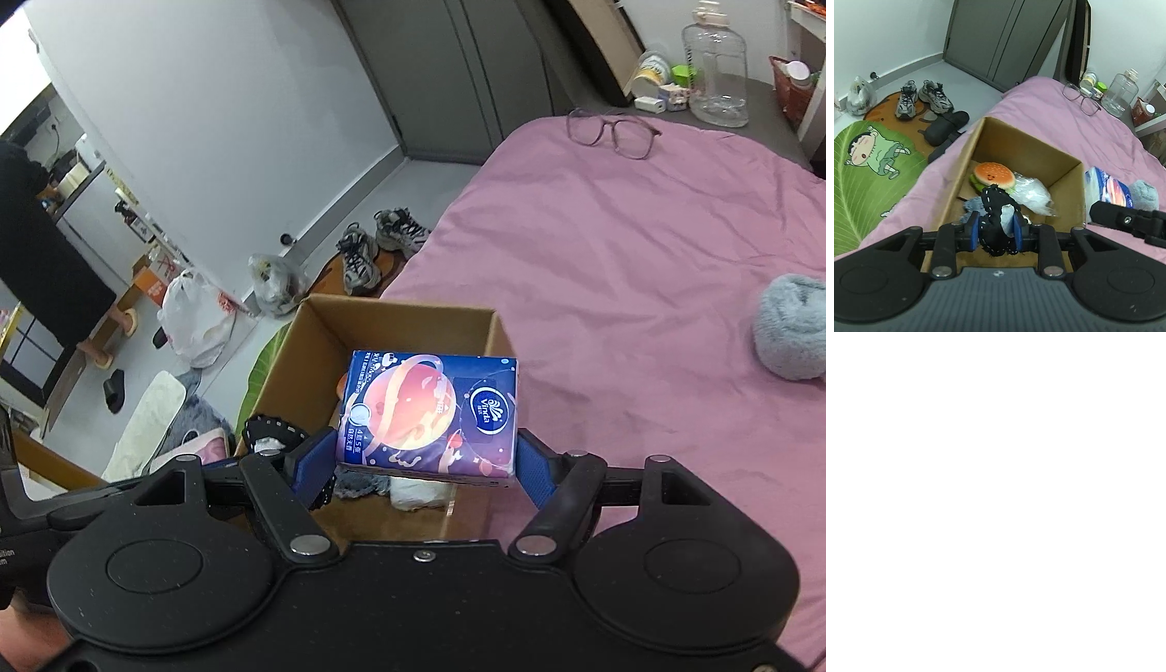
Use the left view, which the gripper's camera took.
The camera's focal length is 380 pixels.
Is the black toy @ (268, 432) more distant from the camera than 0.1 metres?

yes

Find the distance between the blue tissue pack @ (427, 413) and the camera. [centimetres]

13 centimetres

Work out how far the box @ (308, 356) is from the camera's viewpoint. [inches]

12 inches

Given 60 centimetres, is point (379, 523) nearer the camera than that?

yes

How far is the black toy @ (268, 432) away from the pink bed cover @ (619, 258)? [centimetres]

33 centimetres

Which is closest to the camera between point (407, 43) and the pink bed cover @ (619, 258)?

the pink bed cover @ (619, 258)

